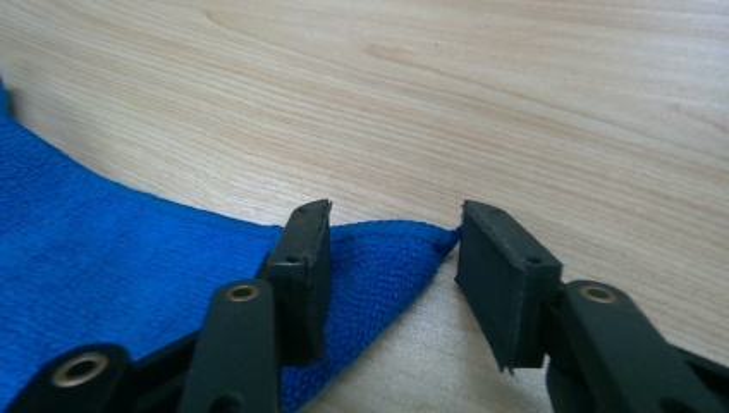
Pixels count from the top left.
Q1. Distance, the cloth near column 379, row 258 to the spot at column 317, row 93 in metres? Just the number.
A1. 0.087

Q2. Which is at less depth: the spot at column 416, row 388 or the spot at column 317, row 93?
A2. spot at column 416, row 388

Q3. Tell me the distance between the camera and the cloth near column 379, row 258. Use metres. Just the number.
A3. 0.094

